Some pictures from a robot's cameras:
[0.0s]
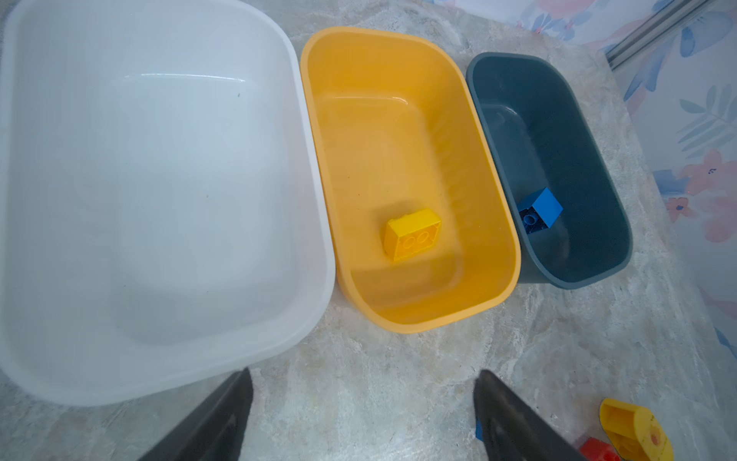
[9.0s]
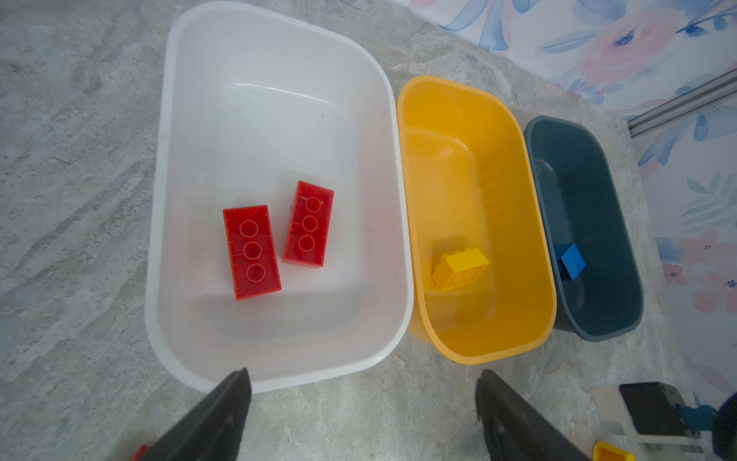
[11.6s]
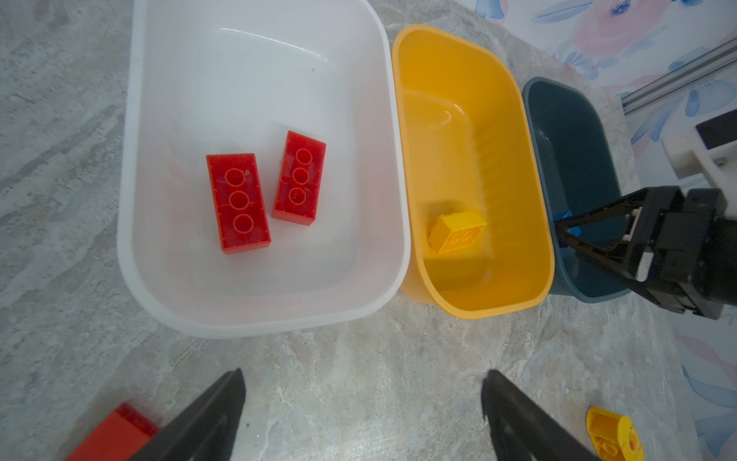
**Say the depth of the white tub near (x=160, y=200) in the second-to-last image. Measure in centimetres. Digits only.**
14

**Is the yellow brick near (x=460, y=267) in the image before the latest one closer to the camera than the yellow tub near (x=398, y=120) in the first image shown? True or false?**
true

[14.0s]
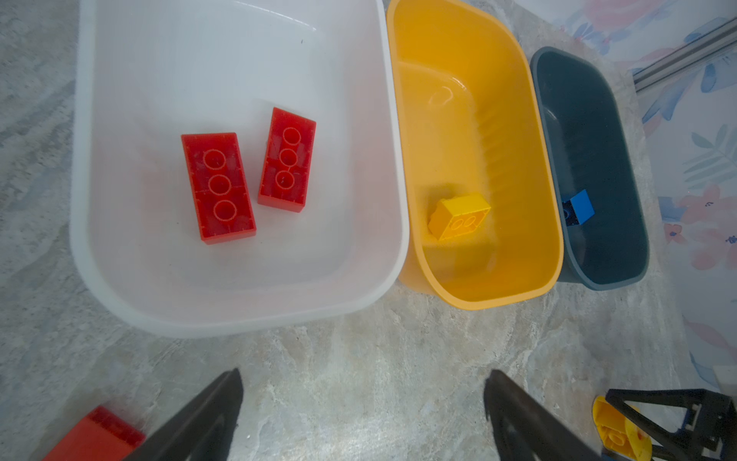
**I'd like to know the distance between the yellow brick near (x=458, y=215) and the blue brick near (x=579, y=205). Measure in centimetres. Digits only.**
20

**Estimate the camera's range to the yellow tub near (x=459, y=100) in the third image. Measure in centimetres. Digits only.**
31

